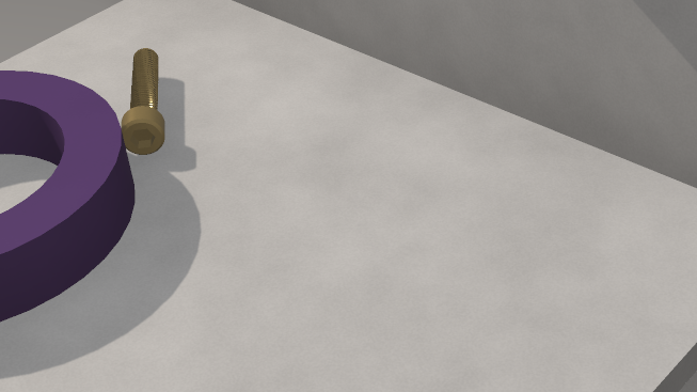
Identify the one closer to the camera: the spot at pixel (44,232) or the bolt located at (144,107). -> the spot at pixel (44,232)
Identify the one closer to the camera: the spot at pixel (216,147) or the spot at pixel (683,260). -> the spot at pixel (683,260)
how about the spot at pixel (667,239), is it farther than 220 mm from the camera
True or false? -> true
